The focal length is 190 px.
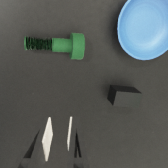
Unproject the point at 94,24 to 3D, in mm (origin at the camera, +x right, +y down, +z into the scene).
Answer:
(16, -93, 290)

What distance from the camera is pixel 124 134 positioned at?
37.4 cm

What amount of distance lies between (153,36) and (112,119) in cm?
16.5

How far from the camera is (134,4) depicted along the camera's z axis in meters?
0.28

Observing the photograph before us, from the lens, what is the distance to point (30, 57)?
0.941 ft

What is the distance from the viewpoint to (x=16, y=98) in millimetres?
304

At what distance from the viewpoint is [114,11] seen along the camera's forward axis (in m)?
0.29

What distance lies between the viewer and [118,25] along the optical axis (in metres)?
0.28

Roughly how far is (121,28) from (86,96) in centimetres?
12.6

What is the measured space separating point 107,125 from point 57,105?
10.5 cm

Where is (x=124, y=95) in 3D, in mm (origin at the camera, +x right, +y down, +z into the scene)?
(67, 20, 308)

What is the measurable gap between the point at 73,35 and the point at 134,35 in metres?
0.11

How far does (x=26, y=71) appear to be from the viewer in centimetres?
29.3

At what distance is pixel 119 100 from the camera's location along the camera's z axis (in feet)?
1.01

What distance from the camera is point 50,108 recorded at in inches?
12.67

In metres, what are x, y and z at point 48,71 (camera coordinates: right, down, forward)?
(-0.057, -0.021, 0.300)
